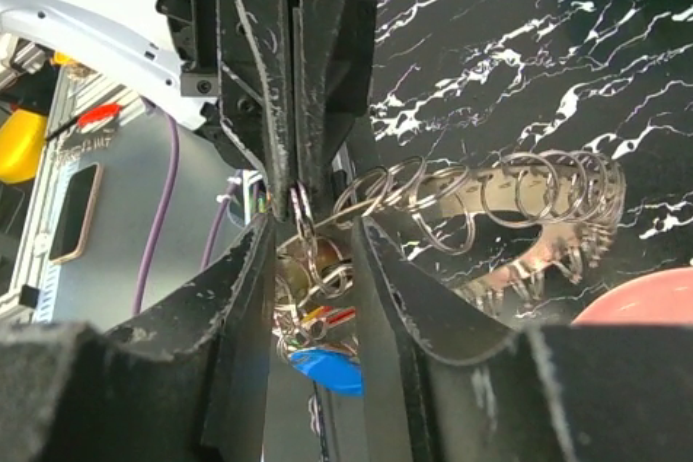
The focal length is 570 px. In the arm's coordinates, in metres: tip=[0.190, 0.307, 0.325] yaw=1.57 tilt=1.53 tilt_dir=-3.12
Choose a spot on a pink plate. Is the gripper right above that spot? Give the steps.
Pink plate: pixel (690, 295)
Where the gripper would land: (585, 429)
Offset right in the image ≈ 0.084 m
Offset up in the image ≈ 0.064 m
Image right, in the arm's axes = (cos(yaw), sin(yaw)) = (cos(1.57), sin(1.57)) = (0.001, 1.000)
Image up, in the arm's axes = (-sin(yaw), cos(yaw)) = (-1.000, 0.001)
Move = offset right · image right + offset up · image up = 0.084 · (0.001, 1.000) + 0.064 · (-1.000, 0.001) = (-0.064, 0.084) m
Target = tip + move = (0.190, 0.307) + (-0.064, 0.084) = (0.126, 0.391) m
Length of the move = √((-0.064)² + 0.084²) = 0.106 m
Lined up (within 0.02 m)? 0.106 ≥ 0.02, so no
